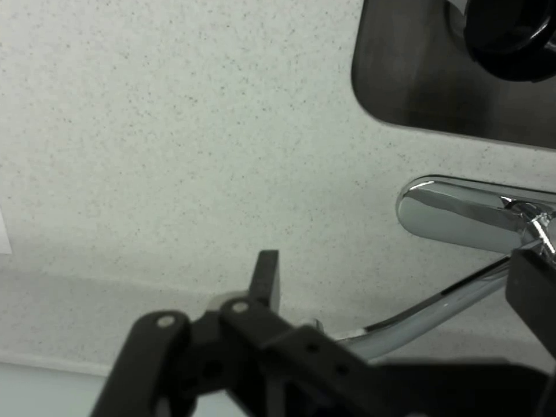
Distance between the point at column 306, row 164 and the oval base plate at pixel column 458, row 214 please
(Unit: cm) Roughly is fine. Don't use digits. fourteen centimetres
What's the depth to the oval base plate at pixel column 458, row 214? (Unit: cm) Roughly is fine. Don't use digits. thirty-five centimetres
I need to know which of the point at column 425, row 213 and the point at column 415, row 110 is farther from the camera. the point at column 415, row 110
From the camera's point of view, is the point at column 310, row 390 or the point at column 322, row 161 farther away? the point at column 322, row 161
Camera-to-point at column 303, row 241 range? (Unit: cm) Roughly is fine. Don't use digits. forty centimetres
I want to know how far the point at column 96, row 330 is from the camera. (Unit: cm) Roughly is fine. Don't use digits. forty centimetres
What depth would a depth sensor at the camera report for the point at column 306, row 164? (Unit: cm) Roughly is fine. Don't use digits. thirty-six centimetres
